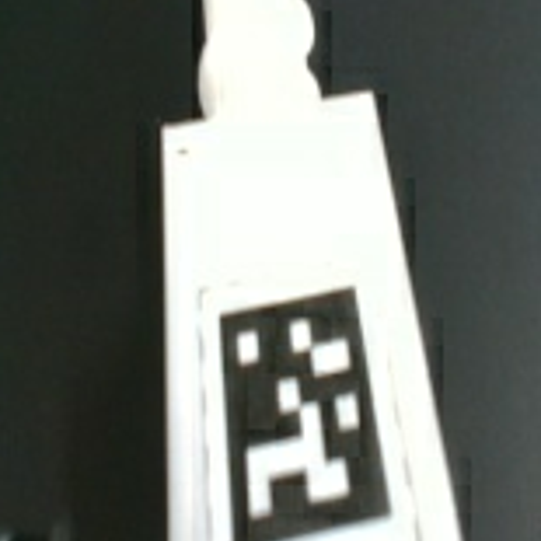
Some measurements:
[request] Looking at this photo, would you say the spot at (326,109) is nearer to the camera than the spot at (54,308)? True or false?
[reply] True
[request] Looking at this photo, would you say the spot at (33,410) is nearer to the camera than the spot at (211,228)? True or false?
[reply] False
[request] Looking at this photo, would you say the spot at (54,396) is nearer to the camera than the spot at (403,141)? True or false?
[reply] True
[request] Give the depth of the spot at (116,186) relative to the camera. Use m.
[reply] Approx. 0.133 m
[request] Compute the norm of the vector from the spot at (54,308) to the spot at (211,228). Use m.
[reply] Approx. 0.054 m
